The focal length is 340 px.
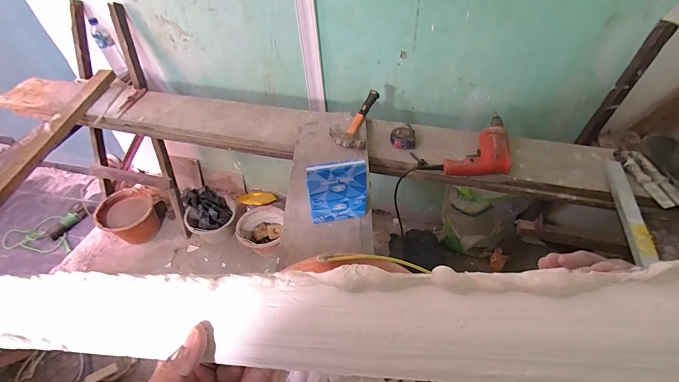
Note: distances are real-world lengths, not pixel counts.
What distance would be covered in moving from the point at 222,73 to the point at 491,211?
4.382 ft

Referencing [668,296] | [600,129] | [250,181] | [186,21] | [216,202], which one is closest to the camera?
[668,296]

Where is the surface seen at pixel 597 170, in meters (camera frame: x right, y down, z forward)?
(0.685, -0.054, 0.893)

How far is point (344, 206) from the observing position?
2.505 ft

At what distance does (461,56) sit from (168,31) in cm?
115.8

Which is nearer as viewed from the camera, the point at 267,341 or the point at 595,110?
the point at 267,341

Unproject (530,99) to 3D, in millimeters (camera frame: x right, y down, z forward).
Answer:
(671, -323, 1180)

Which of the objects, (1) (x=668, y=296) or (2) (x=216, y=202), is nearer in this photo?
(1) (x=668, y=296)

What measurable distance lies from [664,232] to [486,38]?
740 millimetres

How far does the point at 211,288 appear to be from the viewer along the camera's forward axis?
274 mm

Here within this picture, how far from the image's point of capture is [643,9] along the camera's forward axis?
36.54 inches

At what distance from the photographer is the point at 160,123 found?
44.35 inches

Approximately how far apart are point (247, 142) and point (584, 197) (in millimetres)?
990

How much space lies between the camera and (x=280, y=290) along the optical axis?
0.261 m

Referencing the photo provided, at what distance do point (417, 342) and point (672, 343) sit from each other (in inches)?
5.45

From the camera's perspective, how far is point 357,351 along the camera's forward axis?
0.765 feet

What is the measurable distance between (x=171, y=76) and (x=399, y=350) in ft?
5.530

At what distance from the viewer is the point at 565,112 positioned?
3.768 ft

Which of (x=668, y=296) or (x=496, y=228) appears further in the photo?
(x=496, y=228)

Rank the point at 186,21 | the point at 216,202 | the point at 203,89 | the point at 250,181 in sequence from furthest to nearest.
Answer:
the point at 250,181 → the point at 216,202 → the point at 203,89 → the point at 186,21

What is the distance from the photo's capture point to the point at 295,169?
3.011 feet

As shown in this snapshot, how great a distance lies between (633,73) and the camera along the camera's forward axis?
39.07 inches

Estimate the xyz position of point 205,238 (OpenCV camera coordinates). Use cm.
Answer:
(-71.6, 25.6, 180.4)
